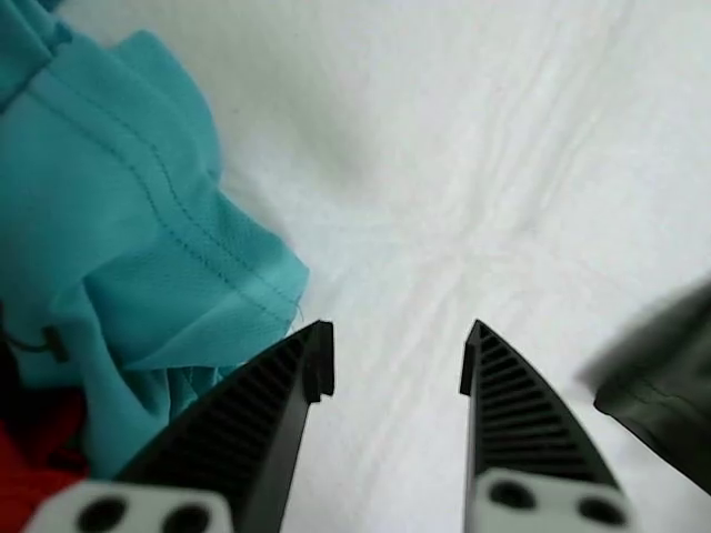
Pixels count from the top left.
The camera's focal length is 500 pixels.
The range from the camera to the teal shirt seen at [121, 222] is 114 millimetres.
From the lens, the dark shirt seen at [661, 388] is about 179 millimetres away.
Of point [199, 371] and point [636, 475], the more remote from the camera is point [636, 475].
